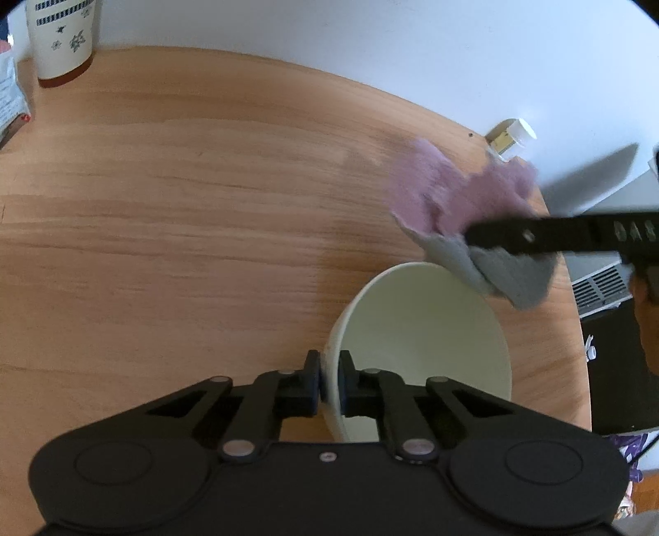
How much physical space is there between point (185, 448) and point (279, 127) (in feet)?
0.831

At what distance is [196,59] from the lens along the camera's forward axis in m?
0.234

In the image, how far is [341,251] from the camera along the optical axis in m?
0.221

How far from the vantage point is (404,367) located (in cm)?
17.7

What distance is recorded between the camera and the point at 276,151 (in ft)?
0.753

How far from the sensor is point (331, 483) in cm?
4.9

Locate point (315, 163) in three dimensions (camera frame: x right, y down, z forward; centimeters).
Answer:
(-1.2, -9.8, 24.1)

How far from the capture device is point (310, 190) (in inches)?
9.02

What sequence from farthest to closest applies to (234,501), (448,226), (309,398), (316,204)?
(316,204) → (448,226) → (309,398) → (234,501)

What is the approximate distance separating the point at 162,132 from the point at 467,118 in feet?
1.267

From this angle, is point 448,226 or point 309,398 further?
point 448,226

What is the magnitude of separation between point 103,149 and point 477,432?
270 mm

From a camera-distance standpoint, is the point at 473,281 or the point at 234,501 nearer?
the point at 234,501

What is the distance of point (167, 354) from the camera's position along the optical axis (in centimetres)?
15.1

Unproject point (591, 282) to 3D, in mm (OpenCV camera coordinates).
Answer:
(487, 2, 415)

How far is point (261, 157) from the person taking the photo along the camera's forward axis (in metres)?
0.222

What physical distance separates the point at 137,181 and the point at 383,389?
0.201 m

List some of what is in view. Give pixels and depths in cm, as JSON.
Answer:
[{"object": "small white-capped jar", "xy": [513, 138], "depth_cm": 34.7}, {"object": "cloth", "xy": [453, 198], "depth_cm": 16.6}, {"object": "table", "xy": [165, 186], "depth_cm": 18.3}]
